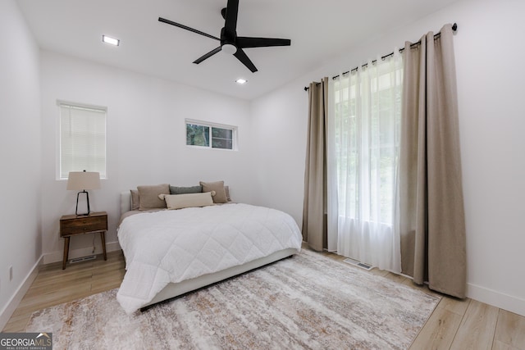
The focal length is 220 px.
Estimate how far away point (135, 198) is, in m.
3.312
